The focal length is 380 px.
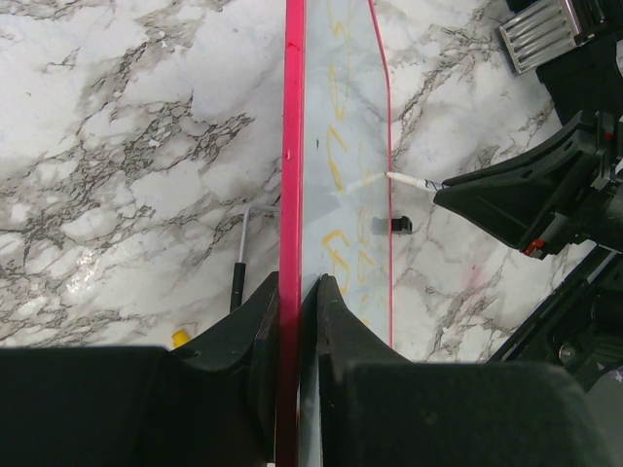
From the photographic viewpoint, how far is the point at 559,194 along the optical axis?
26.7 cm

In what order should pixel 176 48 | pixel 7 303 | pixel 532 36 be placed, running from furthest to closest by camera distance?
pixel 532 36 > pixel 176 48 > pixel 7 303

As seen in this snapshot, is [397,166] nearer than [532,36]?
Yes

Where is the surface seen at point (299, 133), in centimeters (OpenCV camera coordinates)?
(-0.5, -3.4, 12.3)

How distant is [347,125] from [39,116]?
0.811 feet

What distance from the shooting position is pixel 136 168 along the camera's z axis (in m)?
0.316

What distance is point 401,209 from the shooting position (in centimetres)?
41.6

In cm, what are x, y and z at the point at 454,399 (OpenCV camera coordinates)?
(1.3, 1.5, 3.6)

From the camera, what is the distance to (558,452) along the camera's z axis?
0.033 meters

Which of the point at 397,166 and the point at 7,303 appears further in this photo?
the point at 397,166

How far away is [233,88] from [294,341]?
0.297 metres

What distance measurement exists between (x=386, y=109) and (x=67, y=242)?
0.315 m

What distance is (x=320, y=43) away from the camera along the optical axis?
149 millimetres

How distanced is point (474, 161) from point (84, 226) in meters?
0.415

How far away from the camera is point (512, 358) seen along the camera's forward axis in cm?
47.7

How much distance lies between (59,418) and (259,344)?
1.95 inches

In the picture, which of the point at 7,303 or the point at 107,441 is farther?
the point at 7,303

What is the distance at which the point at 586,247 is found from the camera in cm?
53.3

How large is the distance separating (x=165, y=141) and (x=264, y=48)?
5.11 inches

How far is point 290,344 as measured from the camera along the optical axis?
111mm

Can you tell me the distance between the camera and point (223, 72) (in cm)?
34.3

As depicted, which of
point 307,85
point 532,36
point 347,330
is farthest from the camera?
point 532,36

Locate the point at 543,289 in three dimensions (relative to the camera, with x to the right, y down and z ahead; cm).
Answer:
(30.3, 6.8, 49.9)
